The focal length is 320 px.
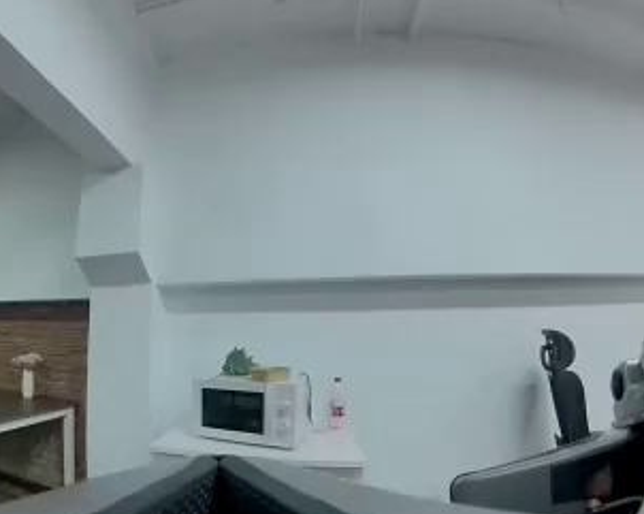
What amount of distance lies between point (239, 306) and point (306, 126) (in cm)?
107.0

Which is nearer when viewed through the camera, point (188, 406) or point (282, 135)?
point (188, 406)

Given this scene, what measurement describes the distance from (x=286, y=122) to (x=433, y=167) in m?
0.83

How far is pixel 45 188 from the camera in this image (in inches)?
67.20

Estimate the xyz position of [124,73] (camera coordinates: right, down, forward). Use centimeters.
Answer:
(-100.5, -107.7, 146.5)

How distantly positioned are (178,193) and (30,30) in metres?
1.07

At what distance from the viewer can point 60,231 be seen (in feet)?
5.36

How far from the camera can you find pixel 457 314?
5.710 feet

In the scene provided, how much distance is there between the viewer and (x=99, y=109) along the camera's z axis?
4.034 feet

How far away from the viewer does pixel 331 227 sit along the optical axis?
165.8 centimetres

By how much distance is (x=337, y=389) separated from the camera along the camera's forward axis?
1.57 m

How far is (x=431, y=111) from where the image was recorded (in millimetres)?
1890

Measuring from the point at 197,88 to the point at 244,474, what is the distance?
2265 millimetres

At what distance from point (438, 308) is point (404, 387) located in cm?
44.4

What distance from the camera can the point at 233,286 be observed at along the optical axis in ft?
5.60

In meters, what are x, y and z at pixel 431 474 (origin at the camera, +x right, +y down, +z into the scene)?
(0.648, 1.100, 1.524)

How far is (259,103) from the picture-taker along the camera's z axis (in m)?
1.85

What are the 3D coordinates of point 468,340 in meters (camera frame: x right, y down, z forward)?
(0.787, 0.414, 1.708)

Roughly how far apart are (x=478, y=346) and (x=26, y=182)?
10.347 feet

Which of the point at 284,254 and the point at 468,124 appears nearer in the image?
the point at 284,254

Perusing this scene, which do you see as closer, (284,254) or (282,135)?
(284,254)
